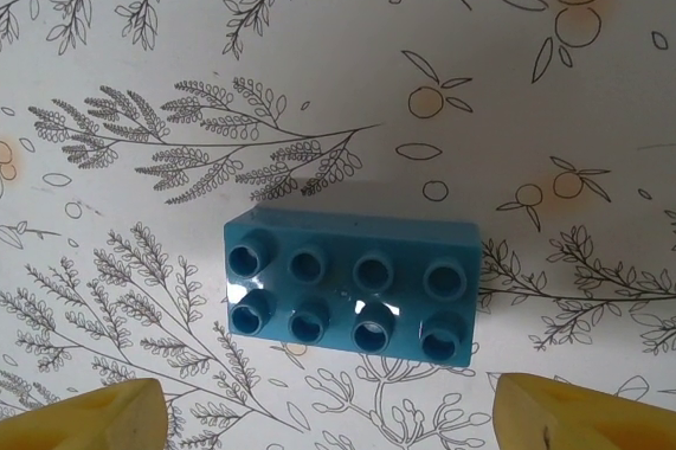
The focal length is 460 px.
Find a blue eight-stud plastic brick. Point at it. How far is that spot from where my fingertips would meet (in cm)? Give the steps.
Where the fingertips would meet: at (330, 397), depth ≈ 9.3 cm
Blue eight-stud plastic brick: at (351, 285), depth ≈ 11.3 cm
Forward = object depth − fingertip depth = 11.3 − 9.3 = 2.0 cm
Right of the fingertips ≈ 0.5 cm
Down from the fingertips ≈ -2.0 cm
Straight-line distance = √(forward² + right² + down²) = √(2.0² + 0.5² + (-2.0)²) = 2.9 cm
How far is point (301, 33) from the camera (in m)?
0.120
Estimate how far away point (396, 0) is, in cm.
11.2
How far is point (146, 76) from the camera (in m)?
0.134
